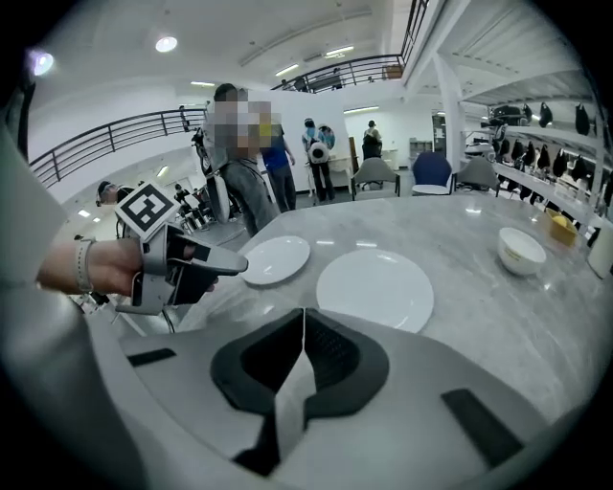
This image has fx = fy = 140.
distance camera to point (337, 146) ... 9.6ft.
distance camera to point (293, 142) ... 10.3ft.
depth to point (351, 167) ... 9.4ft.
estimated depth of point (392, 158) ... 13.5ft.
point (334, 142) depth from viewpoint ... 9.5ft.
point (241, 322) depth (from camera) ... 0.6ft.
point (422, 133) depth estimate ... 11.3ft.
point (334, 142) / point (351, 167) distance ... 2.5ft.
